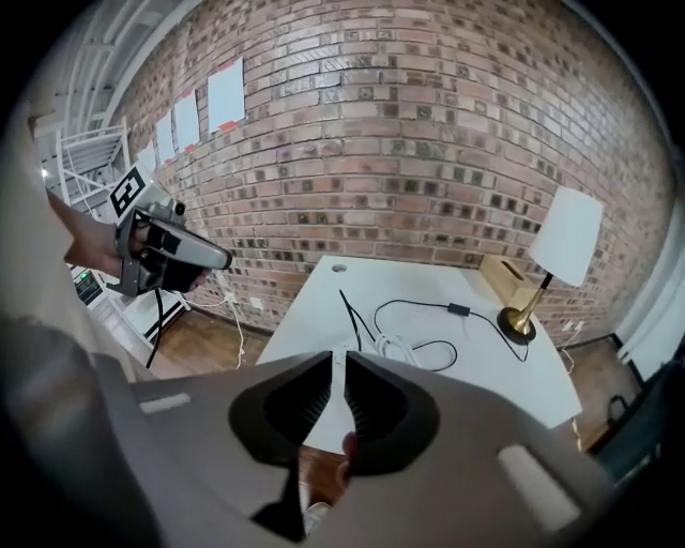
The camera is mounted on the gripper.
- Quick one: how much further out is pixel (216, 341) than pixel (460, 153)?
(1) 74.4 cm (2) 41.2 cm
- 1
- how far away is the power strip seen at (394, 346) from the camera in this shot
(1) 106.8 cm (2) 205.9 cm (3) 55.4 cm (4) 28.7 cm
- 4
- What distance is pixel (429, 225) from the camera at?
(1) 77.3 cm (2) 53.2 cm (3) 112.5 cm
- 2
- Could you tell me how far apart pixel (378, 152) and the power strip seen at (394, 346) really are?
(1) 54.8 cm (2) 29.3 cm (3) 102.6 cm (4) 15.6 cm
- 1
